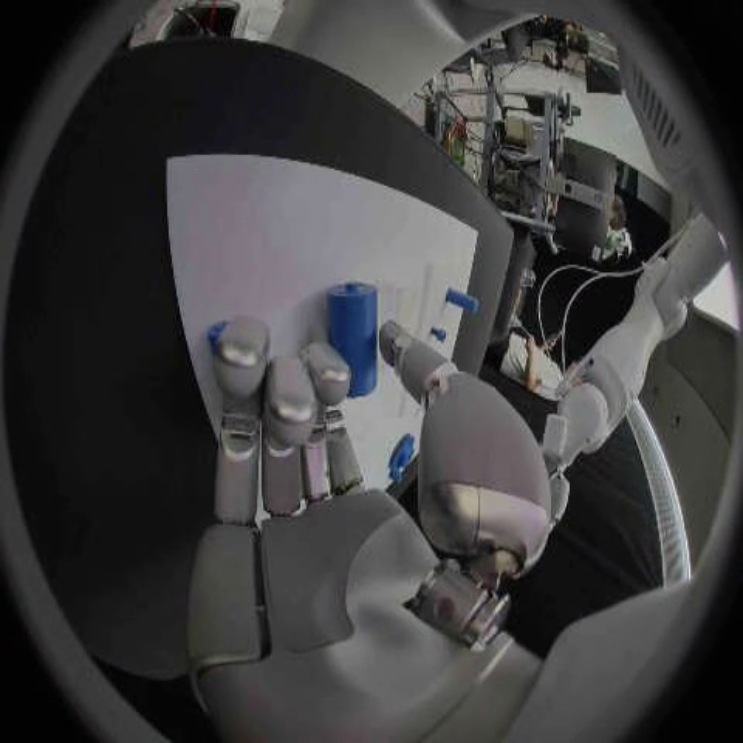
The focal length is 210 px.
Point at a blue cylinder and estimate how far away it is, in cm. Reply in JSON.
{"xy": [352, 308], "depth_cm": 12.4}
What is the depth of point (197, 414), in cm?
9.9
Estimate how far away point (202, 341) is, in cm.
8.8
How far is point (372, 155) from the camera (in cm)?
12.0
